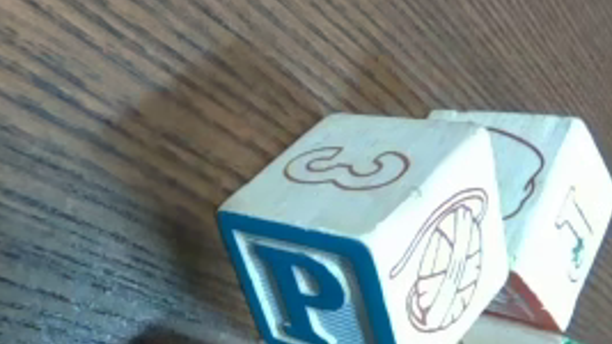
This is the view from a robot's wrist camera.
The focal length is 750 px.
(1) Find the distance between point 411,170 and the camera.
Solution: The image puts point 411,170 at a depth of 10.8 centimetres.
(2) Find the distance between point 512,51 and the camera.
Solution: The image puts point 512,51 at a depth of 18.0 centimetres.
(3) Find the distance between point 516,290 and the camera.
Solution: The image puts point 516,290 at a depth of 13.7 centimetres.
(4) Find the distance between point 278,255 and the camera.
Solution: The image puts point 278,255 at a depth of 11.1 centimetres.
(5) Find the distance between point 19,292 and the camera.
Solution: The image puts point 19,292 at a depth of 9.0 centimetres.
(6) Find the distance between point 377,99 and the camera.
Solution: The image puts point 377,99 at a depth of 14.4 centimetres.
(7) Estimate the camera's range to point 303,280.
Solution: From the lens, point 303,280 is about 11.0 centimetres away.
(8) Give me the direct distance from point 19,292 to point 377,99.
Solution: The segment joining point 19,292 and point 377,99 has a length of 7.8 centimetres.
